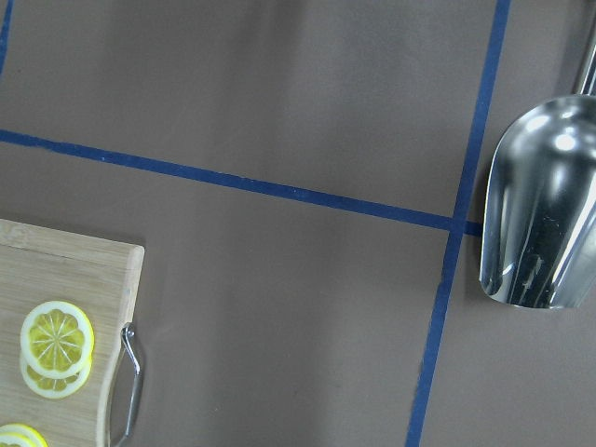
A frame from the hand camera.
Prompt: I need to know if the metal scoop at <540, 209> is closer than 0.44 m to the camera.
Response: Yes.

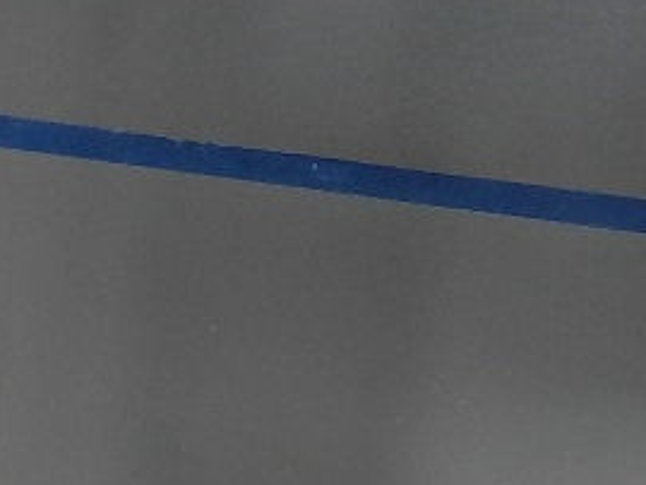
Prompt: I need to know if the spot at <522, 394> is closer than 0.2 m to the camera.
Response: No.

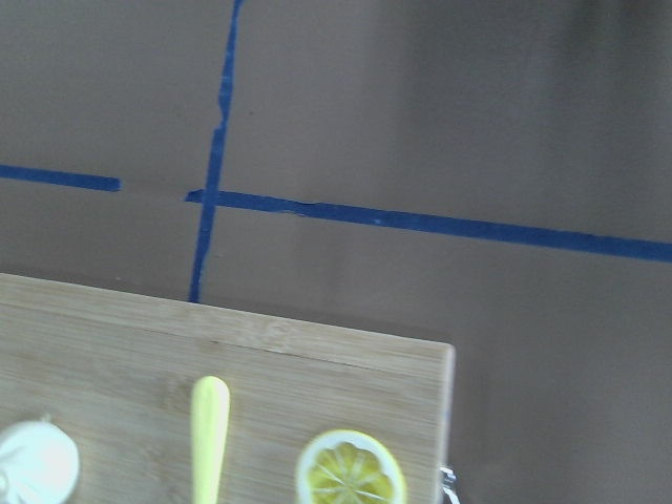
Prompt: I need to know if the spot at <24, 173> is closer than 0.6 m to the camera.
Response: Yes.

